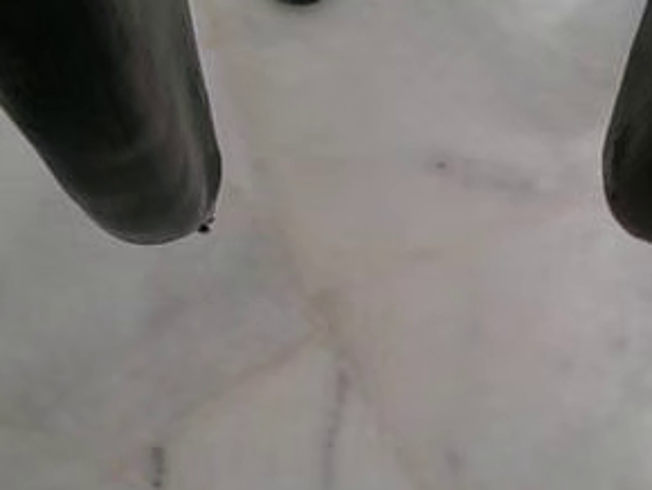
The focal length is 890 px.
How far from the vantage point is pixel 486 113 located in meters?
0.642

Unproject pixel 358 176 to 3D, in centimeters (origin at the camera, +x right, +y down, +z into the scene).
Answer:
(2.4, -4.9, 64.3)

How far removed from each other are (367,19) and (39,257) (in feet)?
0.946

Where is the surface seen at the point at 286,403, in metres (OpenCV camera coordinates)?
(-0.029, 0.118, 0.658)

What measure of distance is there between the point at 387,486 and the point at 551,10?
0.374m

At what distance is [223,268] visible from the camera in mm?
649

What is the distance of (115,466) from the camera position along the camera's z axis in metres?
0.661

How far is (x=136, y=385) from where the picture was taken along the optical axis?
65.6 cm

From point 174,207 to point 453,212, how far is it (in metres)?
0.561

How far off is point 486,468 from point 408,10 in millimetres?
347

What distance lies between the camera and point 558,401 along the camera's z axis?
0.666 metres

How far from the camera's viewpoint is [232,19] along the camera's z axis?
630 mm

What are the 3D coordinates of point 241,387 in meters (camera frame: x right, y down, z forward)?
(-0.062, 0.105, 0.657)

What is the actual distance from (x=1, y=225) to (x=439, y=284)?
317 millimetres

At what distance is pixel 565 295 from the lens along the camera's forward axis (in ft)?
2.161

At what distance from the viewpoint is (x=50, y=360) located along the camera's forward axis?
654 mm

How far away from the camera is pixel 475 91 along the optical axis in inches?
25.21

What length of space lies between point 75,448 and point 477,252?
33.0 centimetres
